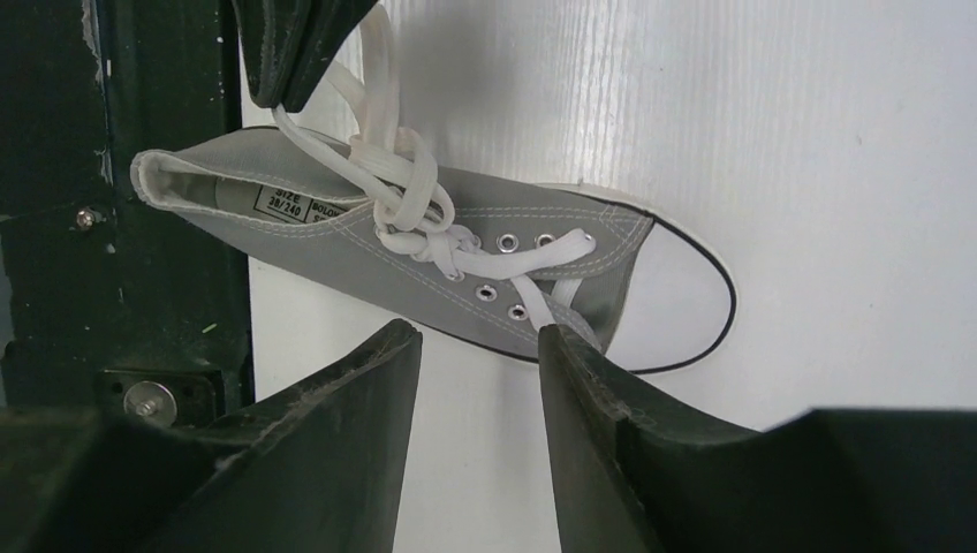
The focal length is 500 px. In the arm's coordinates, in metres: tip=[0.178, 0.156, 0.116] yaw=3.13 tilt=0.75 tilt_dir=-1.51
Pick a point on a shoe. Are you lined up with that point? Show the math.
Shoe: at (490, 256)
Where the gripper would land, going straight down: (486, 300)
Offset right in the picture ≈ 0.002 m
Offset up in the picture ≈ 0.020 m
Picture right, in the arm's axes = (cos(yaw), sin(yaw)) = (cos(3.13), sin(3.13)) = (-1.000, 0.012)
Picture up, in the arm's axes = (-sin(yaw), cos(yaw)) = (-0.012, -1.000)
Move = offset right × picture right + offset up × picture up = 0.002 × (-1.000, 0.012) + 0.020 × (-0.012, -1.000) = (-0.002, -0.020) m
New position = tip + move = (0.178, 0.156) + (-0.002, -0.020) = (0.176, 0.136) m
Length of the move = √((-0.002)² + (-0.020)²) = 0.02010 m
Lined up (within 0.02 m)? 0.02010 ≥ 0.02, so no
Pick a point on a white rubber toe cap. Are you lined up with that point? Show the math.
White rubber toe cap: at (680, 304)
Where the gripper would land, going straight down: (486, 300)
Offset right in the picture ≈ 0.081 m
Offset up in the picture ≈ -0.001 m
Picture right, in the arm's axes = (cos(yaw), sin(yaw)) = (cos(3.13), sin(3.13)) = (-1.000, 0.012)
Picture up, in the arm's axes = (-sin(yaw), cos(yaw)) = (-0.012, -1.000)
Move = offset right × picture right + offset up × picture up = 0.081 × (-1.000, 0.012) + (-0.001) × (-0.012, -1.000) = (-0.081, 0.002) m
New position = tip + move = (0.178, 0.156) + (-0.081, 0.002) = (0.097, 0.158) m
Length of the move = √((-0.081)² + 0.002²) = 0.081 m
Lined up (within 0.02 m)? 0.081 ≥ 0.02, so no
